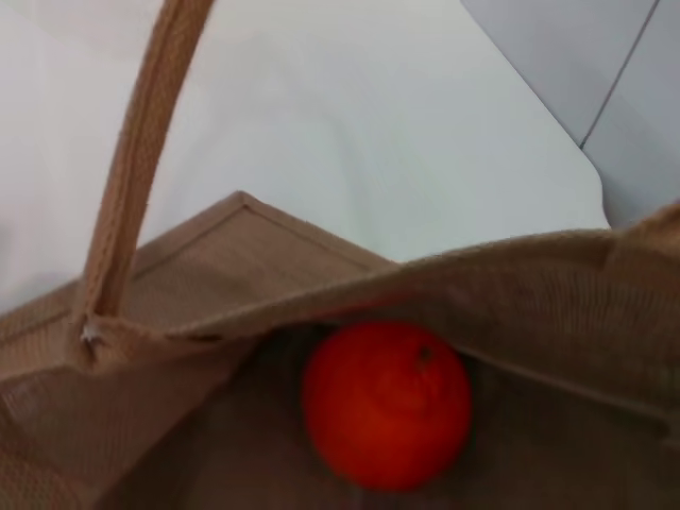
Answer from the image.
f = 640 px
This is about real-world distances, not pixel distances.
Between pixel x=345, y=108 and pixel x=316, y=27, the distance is twelve centimetres.
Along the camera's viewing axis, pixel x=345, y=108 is fifty-three centimetres out.
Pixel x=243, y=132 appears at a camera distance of fifty centimetres.
